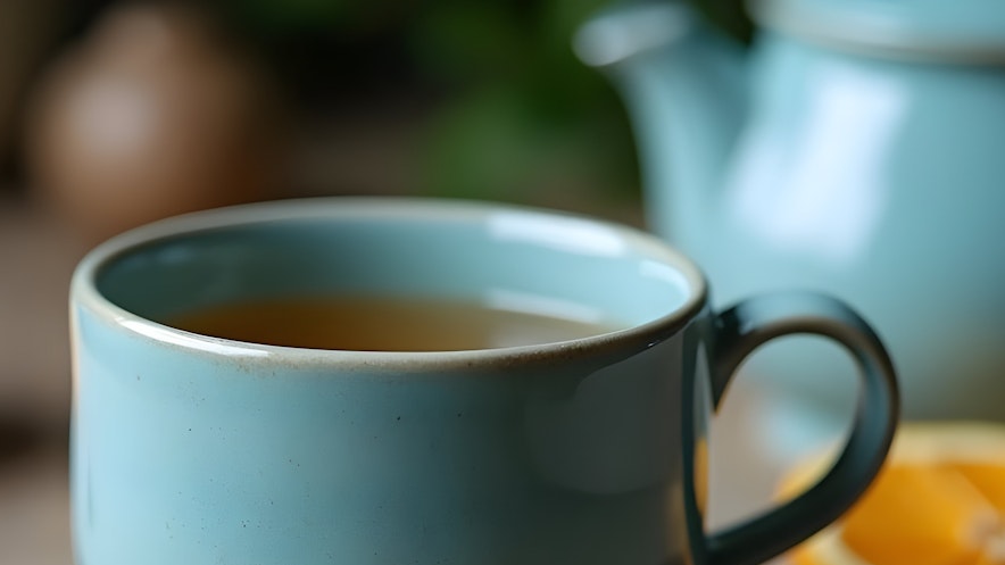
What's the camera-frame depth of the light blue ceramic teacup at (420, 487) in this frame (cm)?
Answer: 35.0
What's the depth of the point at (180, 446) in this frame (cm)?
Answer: 35.8
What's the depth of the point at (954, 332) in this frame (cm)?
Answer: 50.3
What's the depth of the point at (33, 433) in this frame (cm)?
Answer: 55.7
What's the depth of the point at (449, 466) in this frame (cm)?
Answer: 35.0
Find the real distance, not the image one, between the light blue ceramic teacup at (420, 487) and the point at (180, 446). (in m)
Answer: 0.032
